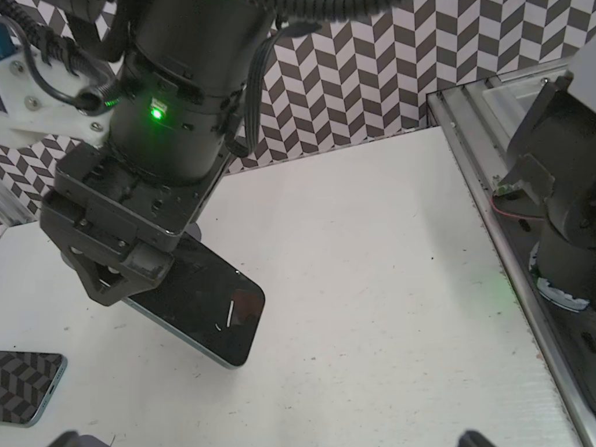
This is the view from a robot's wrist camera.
Operator: Is it pixel (144, 4) or pixel (249, 246) that's farther from the camera?
Robot: pixel (249, 246)
Operator: I'm wondering how far pixel (520, 209) is from pixel (249, 246). Give it in inches. Leave out the unit.
Robot: 10.6
Operator: How far back from the lens is pixel (280, 60), in inches? Leave out the unit.
Robot: 21.0
Operator: Where along the depth axis is pixel (34, 384), counting from the camera, in inches? Leave out the unit.
Robot: 15.0
Operator: Compute the depth of pixel (520, 209) in camera coordinates. Give it in inches. Leave out the unit.
Robot: 15.1
Operator: Has pixel (43, 117) got more than 4.3 inches of space between it and the camera? Write 1 for yes and 0 for no.
Robot: 1
Operator: what depth is pixel (271, 237) at
Give it in inches. Leave out the unit.
Robot: 17.8
